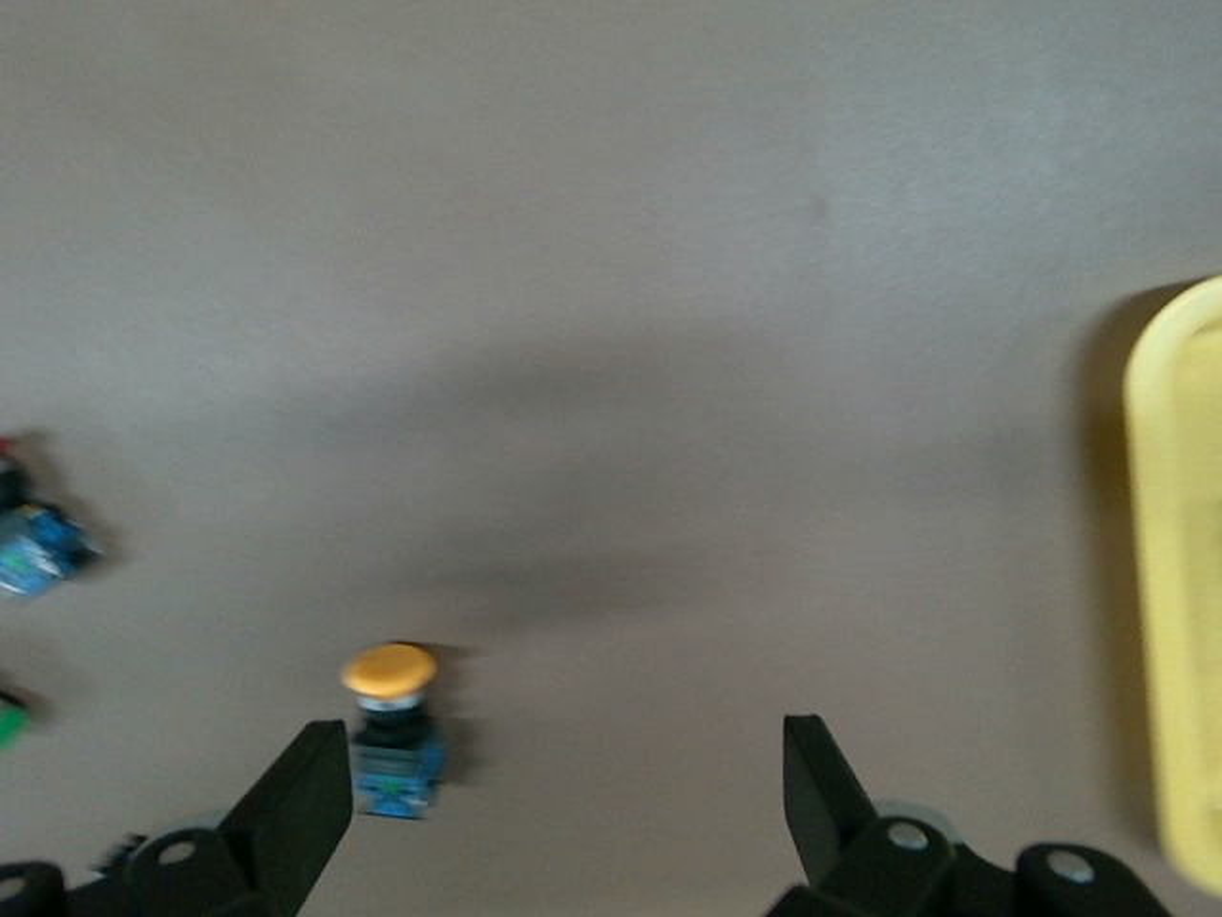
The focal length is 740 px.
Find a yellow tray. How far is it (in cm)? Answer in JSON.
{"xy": [1173, 381], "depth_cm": 29.3}
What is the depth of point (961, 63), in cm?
28.1
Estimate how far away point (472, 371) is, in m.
0.334
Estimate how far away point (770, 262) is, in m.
0.306
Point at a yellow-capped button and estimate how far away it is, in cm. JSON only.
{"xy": [392, 669], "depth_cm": 34.7}
